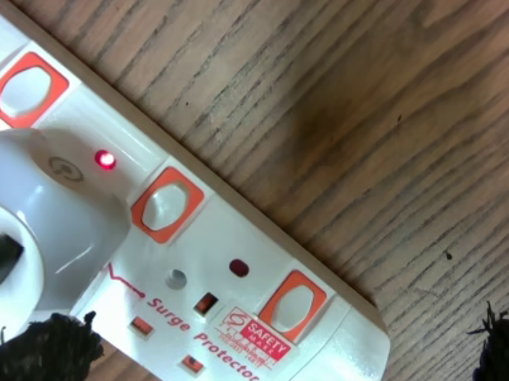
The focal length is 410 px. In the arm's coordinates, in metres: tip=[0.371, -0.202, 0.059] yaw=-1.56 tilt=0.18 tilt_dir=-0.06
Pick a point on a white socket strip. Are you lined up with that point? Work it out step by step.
White socket strip: pixel (220, 305)
Spot straight below the gripper: (287, 257)
Gap right in the picture ≈ -0.022 m
Gap up in the picture ≈ -0.016 m
Picture right, in the arm's axes = (cos(yaw), sin(yaw)) = (cos(-1.56), sin(-1.56)) = (0.011, -1.000)
Picture up, in the arm's axes = (-sin(yaw), cos(yaw)) = (1.000, 0.011)
Move = gap right × picture right + gap up × picture up = -0.022 × (0.011, -1.000) + (-0.016) × (1.000, 0.011) = (-0.016, 0.022) m
Goal = tip + move = (0.371, -0.202) + (-0.016, 0.022) = (0.355, -0.180) m
Distance to move = √((-0.016)² + 0.022²) = 0.027 m
Lined up (within 0.02 m)? 0.027 ≥ 0.02, so no
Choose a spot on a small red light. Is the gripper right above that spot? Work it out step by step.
Small red light: pixel (105, 158)
Spot straight below the gripper: (287, 257)
Gap right in the picture ≈ -0.058 m
Gap up in the picture ≈ 0.035 m
Picture right, in the arm's axes = (cos(yaw), sin(yaw)) = (cos(-1.56), sin(-1.56)) = (0.011, -1.000)
Picture up, in the arm's axes = (-sin(yaw), cos(yaw)) = (1.000, 0.011)
Move = gap right × picture right + gap up × picture up = -0.058 × (0.011, -1.000) + 0.035 × (1.000, 0.011) = (0.034, 0.058) m
Goal = tip + move = (0.371, -0.202) + (0.034, 0.058) = (0.405, -0.144) m
Distance to move = √(0.034² + 0.058²) = 0.067 m
Lined up (within 0.02 m)? 0.067 ≥ 0.02, so no
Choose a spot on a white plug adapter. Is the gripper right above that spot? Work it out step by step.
White plug adapter: pixel (9, 190)
Spot straight below the gripper: (287, 257)
Gap right in the picture ≈ -0.067 m
Gap up in the picture ≈ 0.033 m
Picture right, in the arm's axes = (cos(yaw), sin(yaw)) = (cos(-1.56), sin(-1.56)) = (0.011, -1.000)
Picture up, in the arm's axes = (-sin(yaw), cos(yaw)) = (1.000, 0.011)
Move = gap right × picture right + gap up × picture up = -0.067 × (0.011, -1.000) + 0.033 × (1.000, 0.011) = (0.032, 0.067) m
Goal = tip + move = (0.371, -0.202) + (0.032, 0.067) = (0.403, -0.135) m
Distance to move = √(0.032² + 0.067²) = 0.074 m
Lined up (within 0.02 m)? 0.074 ≥ 0.02, so no
